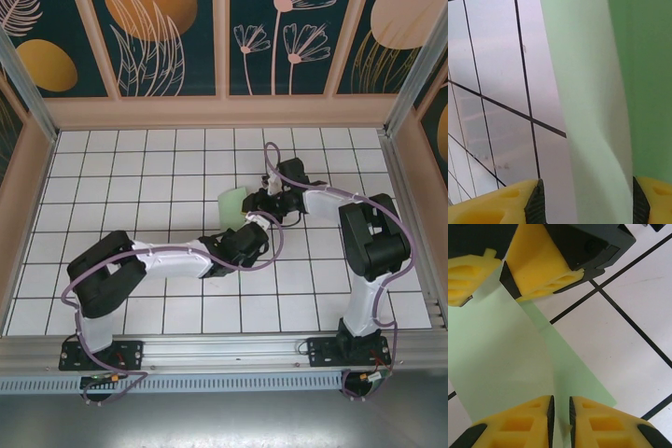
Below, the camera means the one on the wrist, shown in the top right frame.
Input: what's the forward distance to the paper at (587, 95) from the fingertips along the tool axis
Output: The remaining forward travel before the fingers are even with the paper at (587, 95) is 2.8 in.
